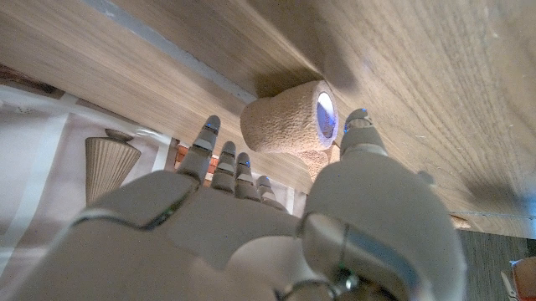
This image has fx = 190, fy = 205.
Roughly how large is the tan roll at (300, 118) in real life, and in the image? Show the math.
Real span ~ 8.3 cm
Edge pixels: (241, 127), (336, 113)
Span in pixels = sqrt((336 - 241)**2 + (127 - 113)**2) = 96 px
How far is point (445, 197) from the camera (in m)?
0.321
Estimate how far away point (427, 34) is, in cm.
10.1
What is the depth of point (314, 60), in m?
0.134
